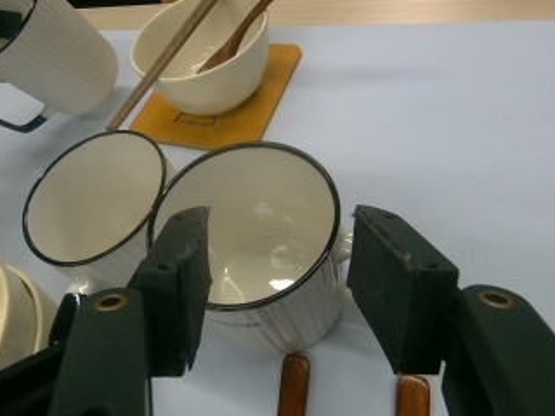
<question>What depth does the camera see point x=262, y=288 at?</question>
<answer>24.6 centimetres.</answer>
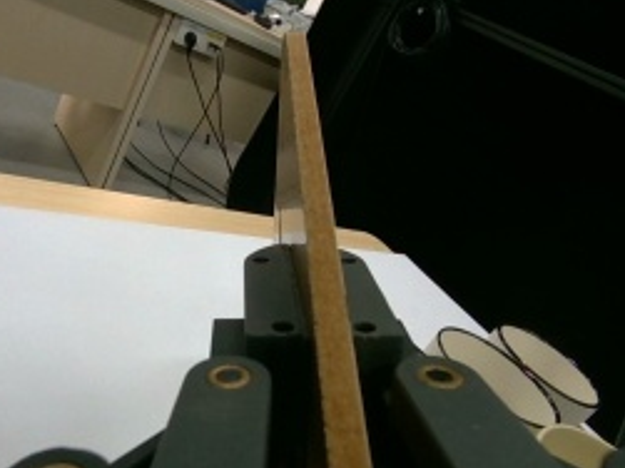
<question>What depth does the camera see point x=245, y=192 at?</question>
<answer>185.7 centimetres.</answer>
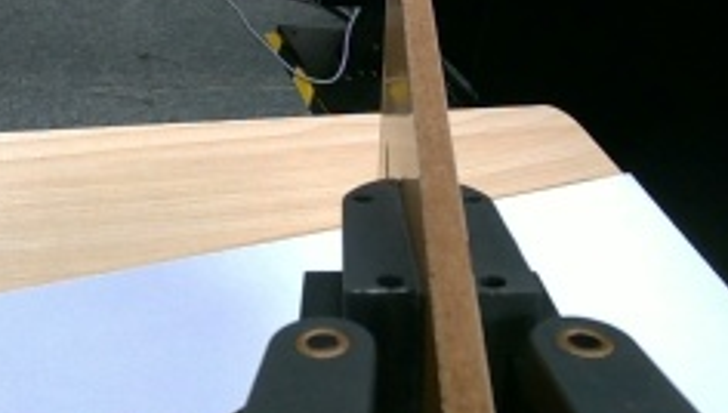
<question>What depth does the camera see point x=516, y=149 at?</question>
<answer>46.9 centimetres.</answer>
